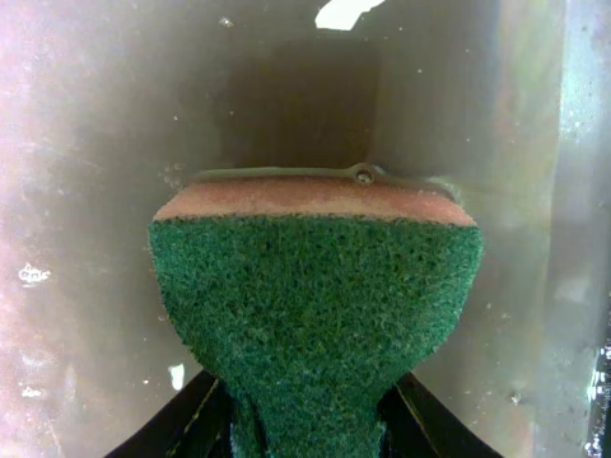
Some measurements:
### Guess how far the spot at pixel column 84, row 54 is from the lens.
8.1 cm

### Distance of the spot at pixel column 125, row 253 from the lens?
9.4 cm

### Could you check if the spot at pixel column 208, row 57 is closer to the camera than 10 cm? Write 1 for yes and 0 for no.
1

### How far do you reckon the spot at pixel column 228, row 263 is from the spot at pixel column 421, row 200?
3.9 cm

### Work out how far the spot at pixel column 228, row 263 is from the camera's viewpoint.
6.8 cm

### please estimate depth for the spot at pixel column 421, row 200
8.1 cm

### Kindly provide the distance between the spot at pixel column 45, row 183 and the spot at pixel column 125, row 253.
2.2 cm

